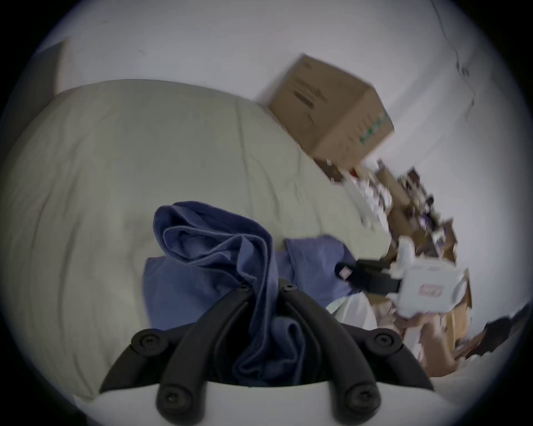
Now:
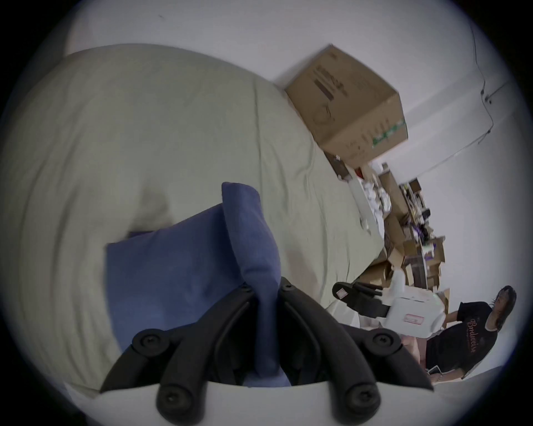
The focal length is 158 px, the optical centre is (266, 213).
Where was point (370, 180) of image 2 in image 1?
[366, 178]
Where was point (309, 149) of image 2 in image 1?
[297, 158]
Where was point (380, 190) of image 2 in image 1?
[378, 186]
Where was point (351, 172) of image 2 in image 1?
[344, 174]
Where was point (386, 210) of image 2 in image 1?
[388, 205]
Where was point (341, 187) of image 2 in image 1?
[335, 189]
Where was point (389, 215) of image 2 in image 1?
[393, 210]
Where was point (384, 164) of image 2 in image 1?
[379, 161]
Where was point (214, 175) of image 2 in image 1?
[205, 194]
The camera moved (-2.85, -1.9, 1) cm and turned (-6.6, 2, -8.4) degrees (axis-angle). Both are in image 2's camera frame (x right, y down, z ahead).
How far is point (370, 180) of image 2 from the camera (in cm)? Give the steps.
In image 1: (366, 178)
Lens distortion: too large to triangulate
Estimated depth ≈ 107.2 cm
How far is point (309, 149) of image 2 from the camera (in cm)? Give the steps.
In image 1: (297, 158)
Lens distortion: too large to triangulate
Estimated depth ≈ 60.1 cm
